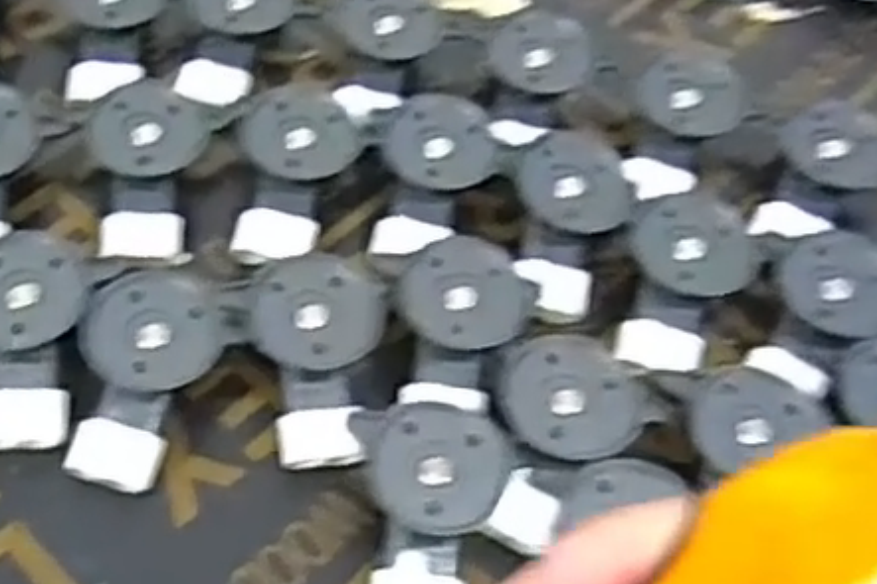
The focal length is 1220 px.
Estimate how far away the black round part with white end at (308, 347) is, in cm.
39.8
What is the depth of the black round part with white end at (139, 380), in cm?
39.5
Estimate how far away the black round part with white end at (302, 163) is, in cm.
44.4
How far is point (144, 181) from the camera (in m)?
0.425
